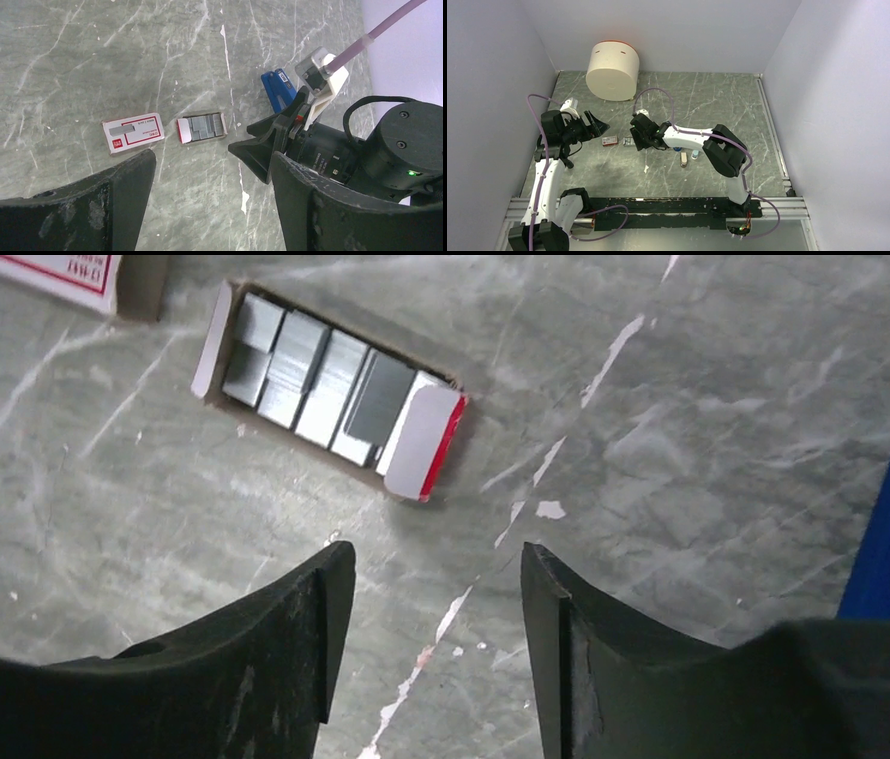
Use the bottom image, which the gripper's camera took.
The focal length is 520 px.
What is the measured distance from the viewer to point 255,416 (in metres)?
0.173

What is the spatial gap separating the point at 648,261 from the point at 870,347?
0.067 m

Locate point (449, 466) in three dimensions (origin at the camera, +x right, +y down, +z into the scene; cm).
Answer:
(0.1, -1.3, 16.8)

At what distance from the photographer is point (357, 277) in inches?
6.17

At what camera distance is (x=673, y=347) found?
149 mm

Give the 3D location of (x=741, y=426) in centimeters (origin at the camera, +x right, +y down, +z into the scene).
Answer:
(8.9, -2.4, 15.2)

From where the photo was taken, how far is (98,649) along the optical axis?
0.207 meters

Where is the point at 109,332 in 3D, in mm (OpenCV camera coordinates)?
(-112, -58, 173)

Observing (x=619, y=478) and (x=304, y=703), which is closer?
(x=304, y=703)

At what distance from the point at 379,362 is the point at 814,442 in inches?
5.16

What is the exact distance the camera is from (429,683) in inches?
7.46

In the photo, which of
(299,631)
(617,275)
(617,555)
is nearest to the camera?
(299,631)

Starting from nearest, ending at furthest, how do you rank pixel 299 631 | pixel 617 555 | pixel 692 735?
pixel 692 735
pixel 299 631
pixel 617 555

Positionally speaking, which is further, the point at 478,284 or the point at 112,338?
the point at 112,338

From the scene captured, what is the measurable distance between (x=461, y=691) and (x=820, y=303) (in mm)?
165

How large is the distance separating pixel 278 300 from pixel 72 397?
0.087 meters

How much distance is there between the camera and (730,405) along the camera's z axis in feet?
0.494

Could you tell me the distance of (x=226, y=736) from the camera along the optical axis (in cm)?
6.8

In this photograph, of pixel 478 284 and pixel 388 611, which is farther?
pixel 388 611

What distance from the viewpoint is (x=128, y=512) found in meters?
0.190

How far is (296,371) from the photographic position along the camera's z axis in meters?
0.156

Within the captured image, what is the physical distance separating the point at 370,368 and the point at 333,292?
0.027m

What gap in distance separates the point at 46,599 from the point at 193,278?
0.453 feet
